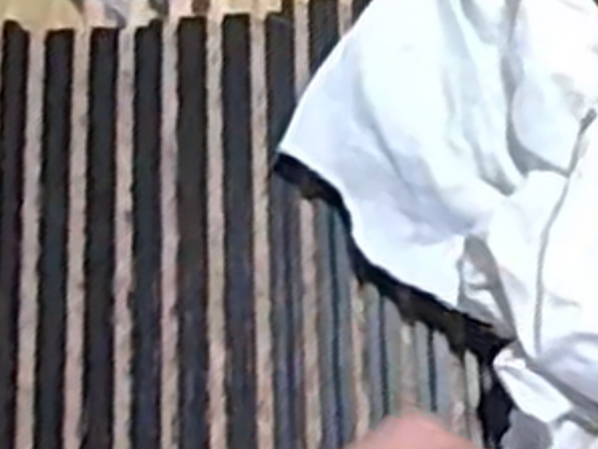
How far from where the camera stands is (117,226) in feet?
1.638

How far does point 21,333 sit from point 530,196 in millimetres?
171

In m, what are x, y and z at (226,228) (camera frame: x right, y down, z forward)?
(-0.024, 0.001, 0.497)

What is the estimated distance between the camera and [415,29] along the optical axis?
0.478 meters

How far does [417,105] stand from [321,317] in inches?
2.99

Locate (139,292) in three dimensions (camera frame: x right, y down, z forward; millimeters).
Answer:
(-51, 22, 492)

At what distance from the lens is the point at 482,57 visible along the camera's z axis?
0.466 metres

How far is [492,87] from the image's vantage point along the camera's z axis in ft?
1.522

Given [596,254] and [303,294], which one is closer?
[596,254]

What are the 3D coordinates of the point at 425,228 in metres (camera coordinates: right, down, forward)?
(0.040, 0.001, 0.468)

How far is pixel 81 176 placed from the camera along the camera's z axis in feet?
1.659

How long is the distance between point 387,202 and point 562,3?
8.5 centimetres

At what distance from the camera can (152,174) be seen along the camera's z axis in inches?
19.89

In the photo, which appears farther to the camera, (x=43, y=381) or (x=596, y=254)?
(x=43, y=381)

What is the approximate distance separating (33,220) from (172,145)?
0.051 m

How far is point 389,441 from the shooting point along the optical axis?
0.295 m

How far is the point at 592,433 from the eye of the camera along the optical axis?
430 mm

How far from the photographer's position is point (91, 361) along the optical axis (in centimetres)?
48.6

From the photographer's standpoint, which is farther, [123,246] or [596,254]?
[123,246]

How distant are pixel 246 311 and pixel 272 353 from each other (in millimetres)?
16

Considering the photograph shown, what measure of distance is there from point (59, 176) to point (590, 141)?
7.11 inches
